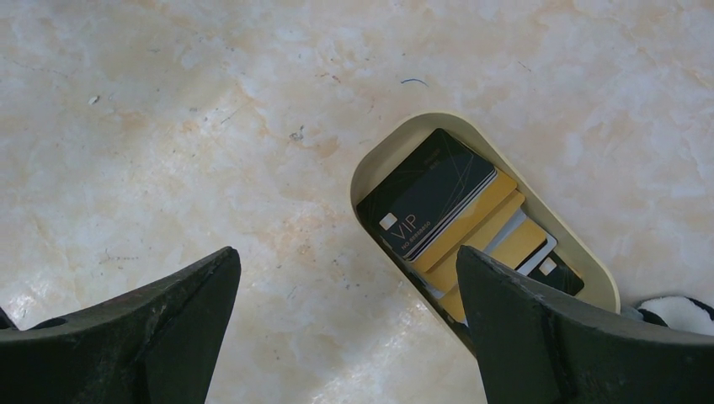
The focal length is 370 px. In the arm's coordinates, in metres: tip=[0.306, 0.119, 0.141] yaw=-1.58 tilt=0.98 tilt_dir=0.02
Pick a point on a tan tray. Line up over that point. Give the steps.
Tan tray: pixel (599, 294)
Spot straight below the gripper: (355, 249)
Gap right in the picture ≈ 0.162 m
Gap up in the picture ≈ -0.029 m
Picture right, in the arm's axes = (cos(yaw), sin(yaw)) = (cos(-1.58), sin(-1.58)) = (-0.009, -1.000)
Picture up, in the arm's axes = (-sin(yaw), cos(yaw)) = (1.000, -0.009)
Move = gap right × picture right + gap up × picture up = 0.162 × (-0.009, -1.000) + (-0.029) × (1.000, -0.009) = (-0.030, -0.162) m
New position = tip + move = (0.306, 0.119) + (-0.030, -0.162) = (0.276, -0.043) m
Distance to move = √((-0.030)² + (-0.162)²) = 0.165 m
Lined up before moving (within 0.02 m)? 0.165 ≥ 0.02, so no
